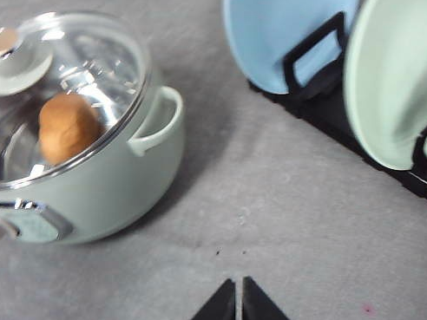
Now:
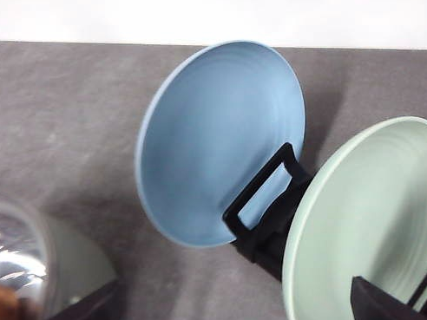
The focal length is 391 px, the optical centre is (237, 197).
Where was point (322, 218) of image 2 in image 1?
[383, 22]
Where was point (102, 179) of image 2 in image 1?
[165, 55]
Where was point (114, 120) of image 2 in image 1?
[176, 12]
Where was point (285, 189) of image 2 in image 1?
[333, 59]
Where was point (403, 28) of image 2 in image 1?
out of view
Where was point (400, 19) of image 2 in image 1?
out of view
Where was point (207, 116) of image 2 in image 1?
out of view
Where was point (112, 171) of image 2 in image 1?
[173, 49]
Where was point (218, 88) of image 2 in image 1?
out of view
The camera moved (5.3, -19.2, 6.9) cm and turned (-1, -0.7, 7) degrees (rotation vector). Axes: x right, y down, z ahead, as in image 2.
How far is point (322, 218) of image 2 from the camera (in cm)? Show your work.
Match in image 1: (383, 22)
Lens distortion: small
With the camera's turn undone = (383, 22) rotated by (1, 0.7, -7) degrees = (367, -4)
Shift in y = -4 - 218 = -222 px
Pixels from centre = -4 - 197 = -201 px
Depth = (focal length * move down - pixels from centre * move ahead) / shift = (391 * (-19.2) - (-201) * 6.9) / (-222) = (-7507.2 - (-1386.9)) / (-222) = -6120.3 / (-222) = 27.6 cm
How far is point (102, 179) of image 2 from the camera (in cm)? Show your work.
Match in image 1: (165, 55)
Lens distortion: small
With the camera's turn undone = (165, 55) rotated by (1, 0.7, -7) degrees = (152, 57)
Shift in y = 57 - 179 = -122 px
Pixels from centre = 57 - 197 = -140 px
Depth = (focal length * move down - pixels from centre * move ahead) / shift = (391 * (-19.2) - (-140) * 6.9) / (-122) = (-7507.2 - (-966)) / (-122) = -6541.2 / (-122) = 53.6 cm
